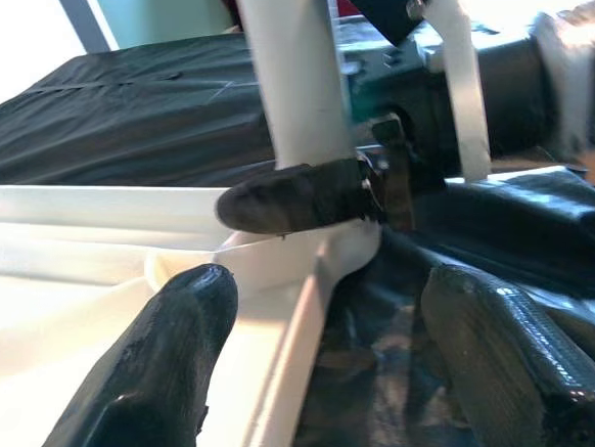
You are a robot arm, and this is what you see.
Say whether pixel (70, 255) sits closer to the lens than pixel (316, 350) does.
No.
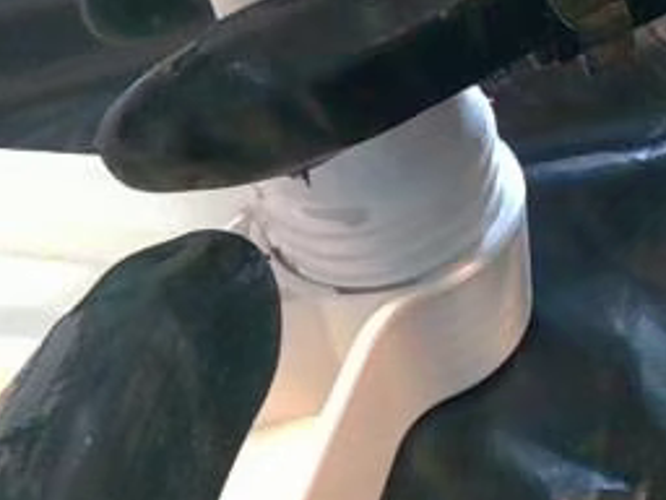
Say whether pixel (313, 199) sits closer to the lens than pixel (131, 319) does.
No.
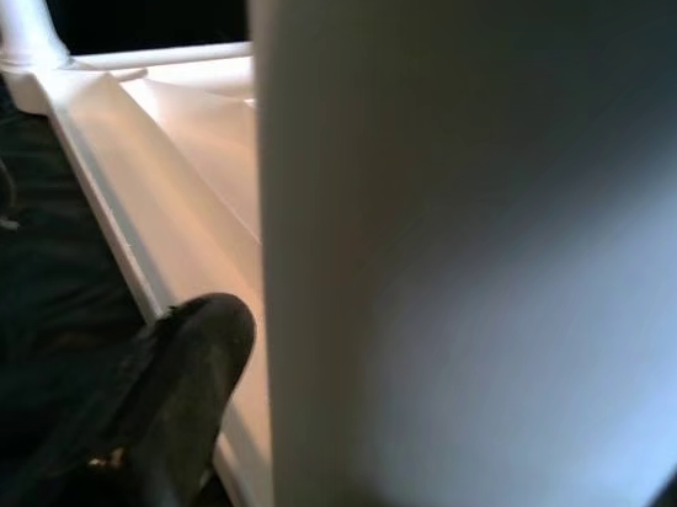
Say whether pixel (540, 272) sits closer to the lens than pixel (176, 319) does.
Yes.
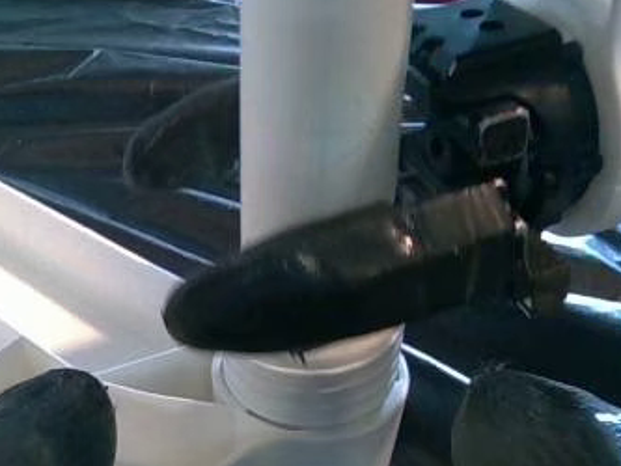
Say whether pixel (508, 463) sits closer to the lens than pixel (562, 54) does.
Yes.
